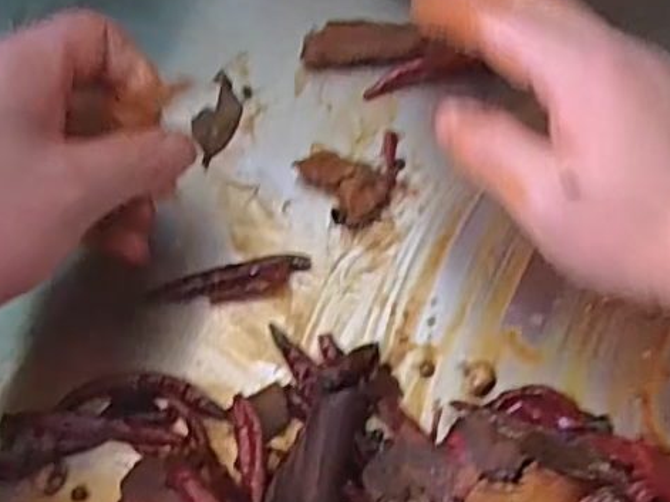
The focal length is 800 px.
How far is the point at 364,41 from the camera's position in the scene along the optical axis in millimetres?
342

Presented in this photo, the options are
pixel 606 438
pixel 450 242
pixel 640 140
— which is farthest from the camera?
pixel 450 242

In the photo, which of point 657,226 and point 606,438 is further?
point 606,438

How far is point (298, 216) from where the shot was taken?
0.32 metres

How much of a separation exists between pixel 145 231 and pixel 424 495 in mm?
134

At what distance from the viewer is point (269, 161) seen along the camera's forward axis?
13.02 inches

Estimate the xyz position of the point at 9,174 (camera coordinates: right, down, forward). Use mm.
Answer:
(-92, -22, 230)

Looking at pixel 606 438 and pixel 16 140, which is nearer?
pixel 16 140

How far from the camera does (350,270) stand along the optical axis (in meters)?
0.31

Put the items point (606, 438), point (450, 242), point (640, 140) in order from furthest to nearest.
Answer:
point (450, 242) → point (606, 438) → point (640, 140)

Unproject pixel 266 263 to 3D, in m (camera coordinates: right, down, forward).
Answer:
(-0.027, 0.005, 0.315)

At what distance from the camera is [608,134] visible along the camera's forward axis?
233 millimetres

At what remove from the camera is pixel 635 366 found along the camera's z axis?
29.6 cm

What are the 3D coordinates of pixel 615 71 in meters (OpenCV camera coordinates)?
(0.085, -0.054, 0.240)

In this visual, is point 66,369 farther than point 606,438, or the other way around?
point 66,369

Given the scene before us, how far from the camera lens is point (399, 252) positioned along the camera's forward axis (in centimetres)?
31.7

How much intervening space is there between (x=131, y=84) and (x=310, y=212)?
88mm

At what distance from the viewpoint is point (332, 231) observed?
320 millimetres

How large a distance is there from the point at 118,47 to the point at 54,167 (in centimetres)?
5.5

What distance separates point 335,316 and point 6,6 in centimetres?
19.6

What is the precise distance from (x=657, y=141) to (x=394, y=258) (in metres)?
0.12

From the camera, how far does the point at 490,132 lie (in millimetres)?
267

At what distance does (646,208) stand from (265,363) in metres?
0.15
